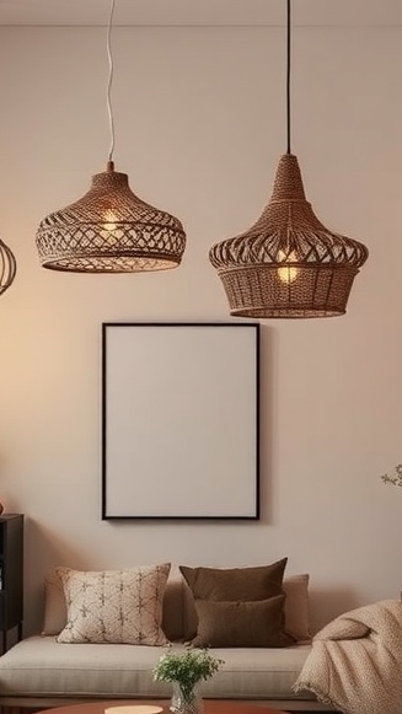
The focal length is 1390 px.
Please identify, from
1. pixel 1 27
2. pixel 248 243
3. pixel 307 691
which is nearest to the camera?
pixel 248 243

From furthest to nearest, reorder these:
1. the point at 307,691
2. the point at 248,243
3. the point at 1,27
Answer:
the point at 1,27 > the point at 307,691 > the point at 248,243

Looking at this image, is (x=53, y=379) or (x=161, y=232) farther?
(x=53, y=379)

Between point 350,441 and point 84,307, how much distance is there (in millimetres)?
1518

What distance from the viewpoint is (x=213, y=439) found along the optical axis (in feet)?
23.0

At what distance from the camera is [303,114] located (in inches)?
281

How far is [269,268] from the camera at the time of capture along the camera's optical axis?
4.17 metres

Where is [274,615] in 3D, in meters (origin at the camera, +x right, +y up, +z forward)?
(0.35, -1.22, 6.49)

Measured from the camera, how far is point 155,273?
23.4 feet

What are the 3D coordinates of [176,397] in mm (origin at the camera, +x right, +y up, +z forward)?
(-125, -206, 7033)

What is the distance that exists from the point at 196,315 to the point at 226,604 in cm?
150

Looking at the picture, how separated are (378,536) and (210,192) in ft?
6.37

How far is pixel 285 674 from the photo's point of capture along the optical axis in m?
6.11

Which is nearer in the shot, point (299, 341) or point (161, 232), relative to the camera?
point (161, 232)

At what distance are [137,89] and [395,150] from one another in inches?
53.2

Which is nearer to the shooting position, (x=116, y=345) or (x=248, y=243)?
(x=248, y=243)

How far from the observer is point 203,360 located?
7.03 metres

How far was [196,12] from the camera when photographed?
22.7ft

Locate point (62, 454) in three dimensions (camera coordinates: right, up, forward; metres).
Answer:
(-0.71, -0.50, 7.07)

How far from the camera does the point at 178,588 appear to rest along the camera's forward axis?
684 centimetres

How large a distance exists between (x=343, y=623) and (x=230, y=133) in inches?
100

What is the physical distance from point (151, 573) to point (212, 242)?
1.70 meters

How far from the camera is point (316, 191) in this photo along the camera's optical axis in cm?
711
